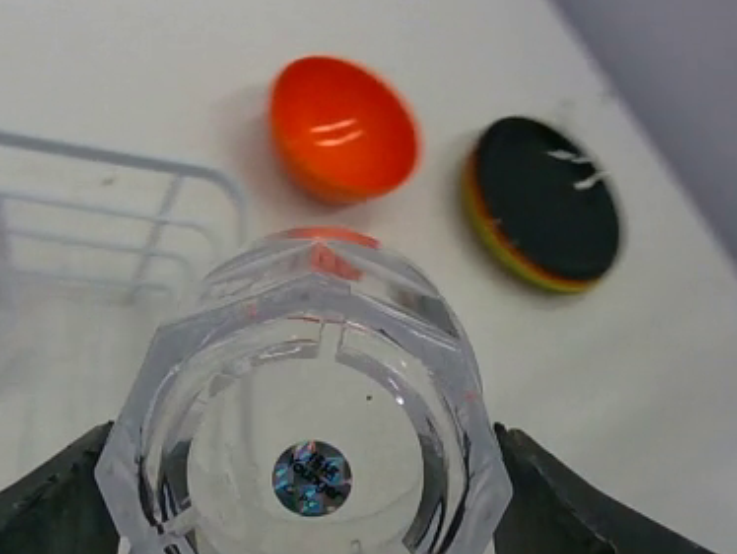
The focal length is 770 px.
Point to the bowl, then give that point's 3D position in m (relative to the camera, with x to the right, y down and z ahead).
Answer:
[343,127], at (-0.018, -0.107, 0.568)

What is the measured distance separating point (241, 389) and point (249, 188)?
1.381 ft

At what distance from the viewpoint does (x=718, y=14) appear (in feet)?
2.401

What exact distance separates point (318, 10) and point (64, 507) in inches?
24.14

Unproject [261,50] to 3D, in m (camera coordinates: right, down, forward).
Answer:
(-0.084, -0.174, 0.611)

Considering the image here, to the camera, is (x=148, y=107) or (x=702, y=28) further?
(x=702, y=28)

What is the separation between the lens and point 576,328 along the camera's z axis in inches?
24.29

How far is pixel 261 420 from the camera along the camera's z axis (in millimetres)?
132

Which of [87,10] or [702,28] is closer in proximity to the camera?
[87,10]

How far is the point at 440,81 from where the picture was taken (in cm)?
68.8

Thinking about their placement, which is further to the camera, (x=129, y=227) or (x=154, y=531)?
(x=129, y=227)

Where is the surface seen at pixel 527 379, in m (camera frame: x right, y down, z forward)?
(0.117, 0.076, 0.568)

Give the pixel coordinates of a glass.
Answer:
(306, 482)

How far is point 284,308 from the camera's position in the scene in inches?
5.10

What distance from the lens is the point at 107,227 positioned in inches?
18.85

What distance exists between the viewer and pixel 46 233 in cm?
45.8

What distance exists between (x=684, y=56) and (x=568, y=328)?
328 millimetres

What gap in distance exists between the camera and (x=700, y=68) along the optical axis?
75.7cm

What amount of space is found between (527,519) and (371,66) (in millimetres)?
591
